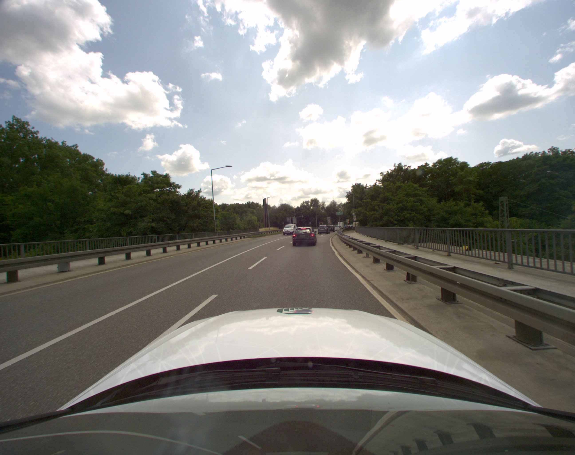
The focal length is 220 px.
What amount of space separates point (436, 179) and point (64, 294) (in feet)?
209

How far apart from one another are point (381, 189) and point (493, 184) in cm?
3025

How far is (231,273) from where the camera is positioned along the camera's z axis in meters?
7.10

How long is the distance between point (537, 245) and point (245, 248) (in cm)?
1358

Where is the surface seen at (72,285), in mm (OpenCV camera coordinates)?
(-6124, 1624, 6007)

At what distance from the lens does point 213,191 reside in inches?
1023

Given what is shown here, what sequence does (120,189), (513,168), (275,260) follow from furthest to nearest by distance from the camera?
(513,168), (120,189), (275,260)

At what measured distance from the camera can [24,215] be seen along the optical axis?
85.9 feet

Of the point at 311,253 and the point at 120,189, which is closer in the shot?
the point at 311,253

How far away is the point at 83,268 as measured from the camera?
794cm

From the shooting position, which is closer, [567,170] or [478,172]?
[567,170]

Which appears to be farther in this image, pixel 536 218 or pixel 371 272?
pixel 536 218

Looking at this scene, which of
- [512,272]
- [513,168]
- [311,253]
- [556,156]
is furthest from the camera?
[513,168]

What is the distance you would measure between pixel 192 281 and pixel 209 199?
2537cm

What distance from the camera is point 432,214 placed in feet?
134

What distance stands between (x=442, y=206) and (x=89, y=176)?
7506cm

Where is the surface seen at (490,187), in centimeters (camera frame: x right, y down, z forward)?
(4705, -898, 5078)

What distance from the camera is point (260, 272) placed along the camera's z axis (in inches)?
281

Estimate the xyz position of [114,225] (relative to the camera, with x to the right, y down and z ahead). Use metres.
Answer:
(-17.73, -0.11, 21.55)

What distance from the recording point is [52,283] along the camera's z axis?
20.3ft

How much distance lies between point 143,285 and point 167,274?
133cm

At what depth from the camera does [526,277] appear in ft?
15.3

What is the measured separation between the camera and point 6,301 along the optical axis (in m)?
4.70
